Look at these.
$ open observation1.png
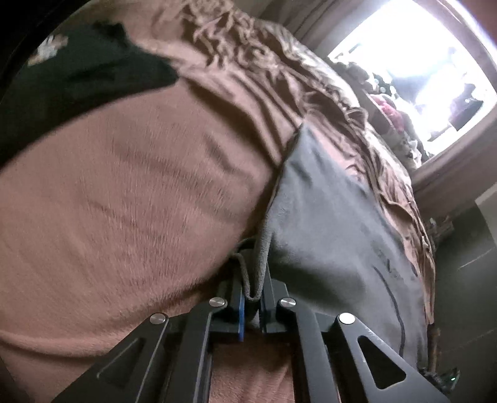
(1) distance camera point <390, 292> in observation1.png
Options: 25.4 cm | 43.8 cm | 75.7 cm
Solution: 25.4 cm
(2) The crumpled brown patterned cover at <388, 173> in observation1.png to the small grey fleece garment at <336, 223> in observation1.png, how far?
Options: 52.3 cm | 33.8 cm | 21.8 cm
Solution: 52.3 cm
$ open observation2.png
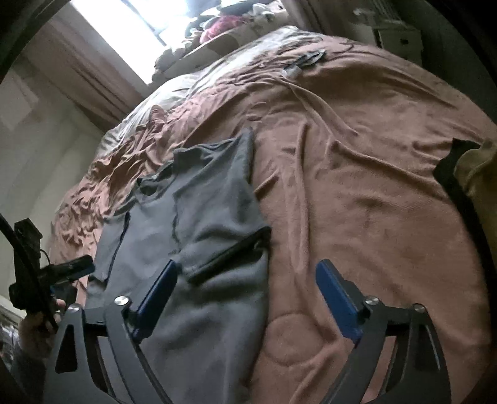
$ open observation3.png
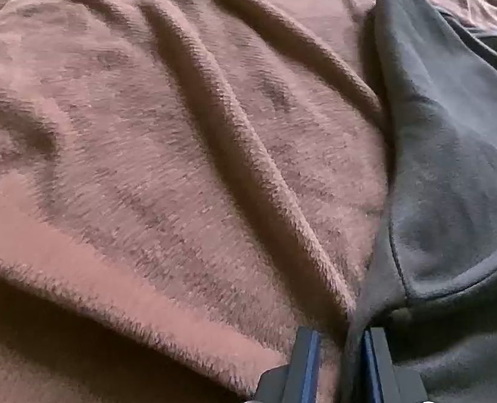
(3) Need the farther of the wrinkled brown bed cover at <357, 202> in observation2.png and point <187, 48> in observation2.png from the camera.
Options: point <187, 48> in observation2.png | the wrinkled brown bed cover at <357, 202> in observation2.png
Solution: point <187, 48> in observation2.png
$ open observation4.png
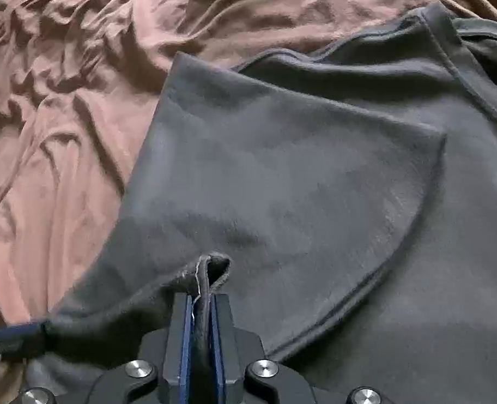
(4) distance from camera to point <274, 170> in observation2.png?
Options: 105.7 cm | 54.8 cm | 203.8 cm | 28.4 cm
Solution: 28.4 cm
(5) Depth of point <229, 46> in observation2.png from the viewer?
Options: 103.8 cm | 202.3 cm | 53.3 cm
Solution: 103.8 cm
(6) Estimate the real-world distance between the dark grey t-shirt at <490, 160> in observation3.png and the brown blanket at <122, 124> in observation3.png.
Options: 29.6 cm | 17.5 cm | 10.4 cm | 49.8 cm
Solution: 17.5 cm
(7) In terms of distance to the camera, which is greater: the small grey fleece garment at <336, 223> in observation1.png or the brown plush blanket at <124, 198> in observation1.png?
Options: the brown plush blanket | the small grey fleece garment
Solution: the small grey fleece garment
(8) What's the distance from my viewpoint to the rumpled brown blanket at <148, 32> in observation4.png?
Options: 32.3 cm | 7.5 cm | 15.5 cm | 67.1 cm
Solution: 32.3 cm
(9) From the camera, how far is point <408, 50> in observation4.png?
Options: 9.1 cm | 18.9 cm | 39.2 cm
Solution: 18.9 cm
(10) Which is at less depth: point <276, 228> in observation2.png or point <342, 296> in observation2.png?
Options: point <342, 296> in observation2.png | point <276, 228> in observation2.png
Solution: point <342, 296> in observation2.png
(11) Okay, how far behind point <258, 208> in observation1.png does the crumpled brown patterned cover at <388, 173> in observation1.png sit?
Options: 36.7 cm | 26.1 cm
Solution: 36.7 cm
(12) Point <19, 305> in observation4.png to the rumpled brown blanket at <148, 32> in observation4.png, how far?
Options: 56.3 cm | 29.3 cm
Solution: 29.3 cm
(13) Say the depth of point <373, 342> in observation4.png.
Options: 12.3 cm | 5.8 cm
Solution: 12.3 cm
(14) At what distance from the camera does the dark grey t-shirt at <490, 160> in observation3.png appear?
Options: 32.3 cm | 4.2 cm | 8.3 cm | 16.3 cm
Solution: 16.3 cm
